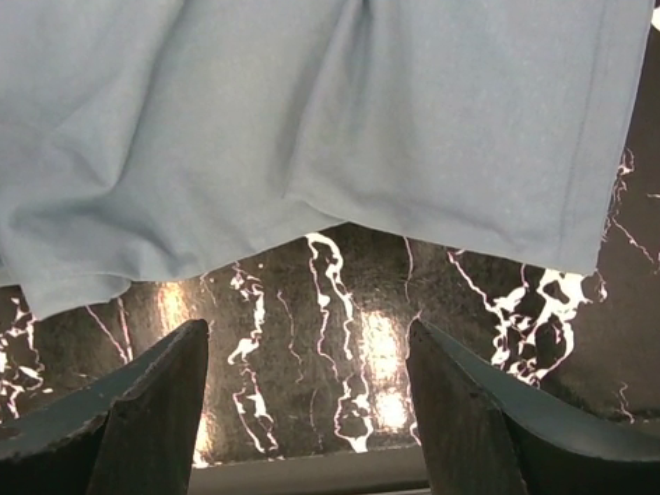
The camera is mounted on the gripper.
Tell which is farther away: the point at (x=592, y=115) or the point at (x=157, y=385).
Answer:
the point at (x=592, y=115)
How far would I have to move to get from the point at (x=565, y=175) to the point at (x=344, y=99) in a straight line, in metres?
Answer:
0.133 m
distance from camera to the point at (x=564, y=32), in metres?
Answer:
0.306 m
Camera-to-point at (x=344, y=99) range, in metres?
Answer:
0.314 m
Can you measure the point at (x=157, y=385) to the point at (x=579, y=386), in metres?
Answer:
0.306 m
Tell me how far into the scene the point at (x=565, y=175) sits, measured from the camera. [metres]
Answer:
0.317 m
